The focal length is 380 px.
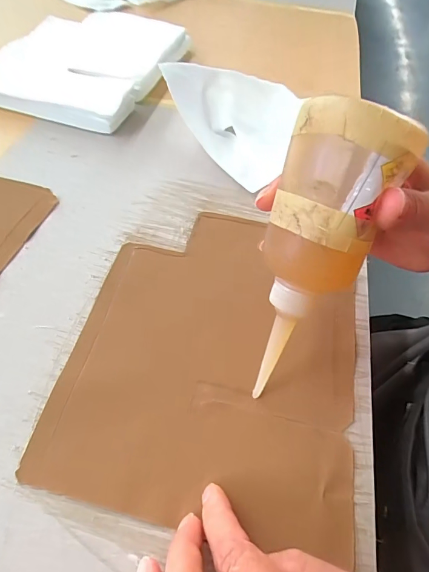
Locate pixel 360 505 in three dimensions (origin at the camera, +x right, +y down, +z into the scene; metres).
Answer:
(0.085, 0.128, 0.225)

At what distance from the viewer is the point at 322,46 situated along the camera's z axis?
0.806 m

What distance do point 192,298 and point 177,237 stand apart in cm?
6.7

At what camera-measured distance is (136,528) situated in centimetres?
21.1

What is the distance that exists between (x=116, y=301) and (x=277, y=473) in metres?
0.164

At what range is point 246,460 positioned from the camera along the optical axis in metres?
0.234

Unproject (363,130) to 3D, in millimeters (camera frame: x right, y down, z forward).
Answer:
(67, -70, 173)

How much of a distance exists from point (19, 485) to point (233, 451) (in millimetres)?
126

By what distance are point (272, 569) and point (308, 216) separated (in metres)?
0.161

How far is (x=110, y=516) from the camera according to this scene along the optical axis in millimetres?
213

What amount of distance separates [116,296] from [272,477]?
0.167m

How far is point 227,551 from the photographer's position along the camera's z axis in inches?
6.83

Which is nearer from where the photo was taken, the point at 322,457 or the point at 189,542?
the point at 189,542

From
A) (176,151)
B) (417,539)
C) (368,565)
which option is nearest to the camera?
(368,565)

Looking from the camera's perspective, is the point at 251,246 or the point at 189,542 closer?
the point at 189,542

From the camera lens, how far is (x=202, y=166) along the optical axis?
38.1 cm

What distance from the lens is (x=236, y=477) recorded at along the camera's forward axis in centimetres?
22.8

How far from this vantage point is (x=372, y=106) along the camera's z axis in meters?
0.171

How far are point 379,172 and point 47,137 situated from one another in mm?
355

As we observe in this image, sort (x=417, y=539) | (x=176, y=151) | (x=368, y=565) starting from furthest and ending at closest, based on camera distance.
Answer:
(x=176, y=151), (x=417, y=539), (x=368, y=565)

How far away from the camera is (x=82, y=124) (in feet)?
1.329

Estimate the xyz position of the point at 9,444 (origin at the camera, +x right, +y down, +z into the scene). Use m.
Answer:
(-0.125, 0.097, 0.229)

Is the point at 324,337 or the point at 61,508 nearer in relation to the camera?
the point at 61,508
